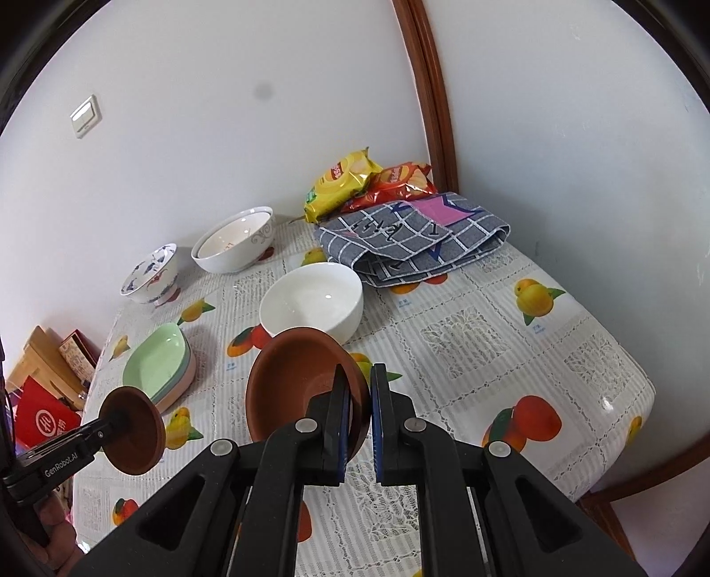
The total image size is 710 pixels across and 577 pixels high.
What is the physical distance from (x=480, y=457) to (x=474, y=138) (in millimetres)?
635

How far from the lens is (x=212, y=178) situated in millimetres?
523

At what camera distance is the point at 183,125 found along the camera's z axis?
0.42 meters

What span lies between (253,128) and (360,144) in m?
0.26

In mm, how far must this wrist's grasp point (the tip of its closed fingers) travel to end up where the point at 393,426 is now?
51

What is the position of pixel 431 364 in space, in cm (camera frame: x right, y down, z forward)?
(7.4, 6.4, 27.5)

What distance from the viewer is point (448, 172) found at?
63.7 cm

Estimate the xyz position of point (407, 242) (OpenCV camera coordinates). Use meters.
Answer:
(0.069, -0.088, 0.393)

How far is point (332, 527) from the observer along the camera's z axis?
17.5cm

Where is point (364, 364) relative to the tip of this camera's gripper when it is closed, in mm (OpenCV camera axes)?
(3, 31, 166)

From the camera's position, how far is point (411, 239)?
401mm

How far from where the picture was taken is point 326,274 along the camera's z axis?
34.4 centimetres

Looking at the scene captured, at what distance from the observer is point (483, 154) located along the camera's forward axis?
0.50 meters

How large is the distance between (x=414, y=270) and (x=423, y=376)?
0.15 meters

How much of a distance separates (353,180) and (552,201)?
0.37 m

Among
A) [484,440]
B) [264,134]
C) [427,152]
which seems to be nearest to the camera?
[484,440]

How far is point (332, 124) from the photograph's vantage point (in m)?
0.54

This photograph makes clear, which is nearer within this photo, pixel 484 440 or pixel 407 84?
pixel 484 440

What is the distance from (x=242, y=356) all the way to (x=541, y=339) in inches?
14.63

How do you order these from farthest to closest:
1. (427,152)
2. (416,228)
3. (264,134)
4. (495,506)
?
1. (427,152)
2. (264,134)
3. (416,228)
4. (495,506)

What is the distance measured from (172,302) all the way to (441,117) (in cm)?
76.0

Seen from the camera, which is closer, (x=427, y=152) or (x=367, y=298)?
(x=367, y=298)

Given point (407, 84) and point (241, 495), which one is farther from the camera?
point (407, 84)

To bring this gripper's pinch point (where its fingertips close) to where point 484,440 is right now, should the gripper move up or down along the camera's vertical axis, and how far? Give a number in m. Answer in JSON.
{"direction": "down", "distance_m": 0.085}

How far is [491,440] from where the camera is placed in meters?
0.20

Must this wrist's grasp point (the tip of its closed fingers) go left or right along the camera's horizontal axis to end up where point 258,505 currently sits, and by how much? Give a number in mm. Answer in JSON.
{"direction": "left", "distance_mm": 24}

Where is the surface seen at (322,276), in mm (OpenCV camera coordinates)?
(-48, -34, 346)
